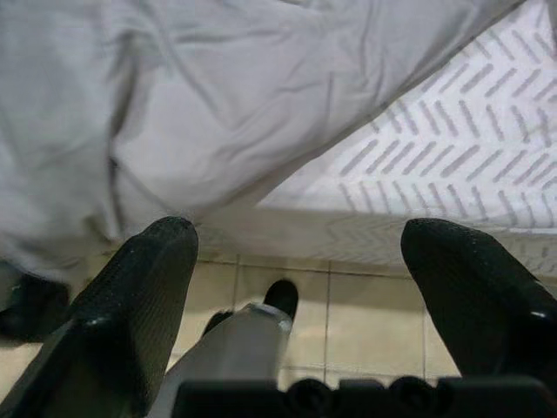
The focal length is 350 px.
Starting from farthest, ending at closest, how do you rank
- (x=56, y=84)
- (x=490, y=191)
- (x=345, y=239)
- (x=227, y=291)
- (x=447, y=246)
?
(x=227, y=291), (x=345, y=239), (x=490, y=191), (x=56, y=84), (x=447, y=246)

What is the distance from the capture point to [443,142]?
27.9cm

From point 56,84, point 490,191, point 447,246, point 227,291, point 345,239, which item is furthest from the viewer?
point 227,291

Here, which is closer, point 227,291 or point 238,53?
point 238,53

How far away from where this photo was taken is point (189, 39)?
25.8 centimetres

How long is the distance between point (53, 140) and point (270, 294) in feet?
1.66

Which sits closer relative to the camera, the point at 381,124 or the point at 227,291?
the point at 381,124

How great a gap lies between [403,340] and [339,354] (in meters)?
0.12

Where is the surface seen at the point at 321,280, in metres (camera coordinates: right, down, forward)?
(0.084, 0.150, 0.691)

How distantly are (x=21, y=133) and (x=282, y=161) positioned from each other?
0.18m

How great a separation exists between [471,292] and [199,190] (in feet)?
0.67

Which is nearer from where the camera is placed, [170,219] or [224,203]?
[170,219]

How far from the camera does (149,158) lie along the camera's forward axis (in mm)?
241

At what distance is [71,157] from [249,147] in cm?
12.3

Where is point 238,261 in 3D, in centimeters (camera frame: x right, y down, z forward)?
(-7.9, 11.3, 69.6)

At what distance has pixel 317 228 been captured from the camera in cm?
34.2

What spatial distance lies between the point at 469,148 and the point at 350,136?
95 mm

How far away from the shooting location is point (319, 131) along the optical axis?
26.3 cm

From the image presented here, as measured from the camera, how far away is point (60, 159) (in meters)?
0.24

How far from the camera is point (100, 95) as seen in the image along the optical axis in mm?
243

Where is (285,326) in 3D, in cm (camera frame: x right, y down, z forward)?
(0.6, 12.9, 37.2)

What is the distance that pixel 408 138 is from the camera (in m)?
0.28

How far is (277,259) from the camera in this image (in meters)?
0.70
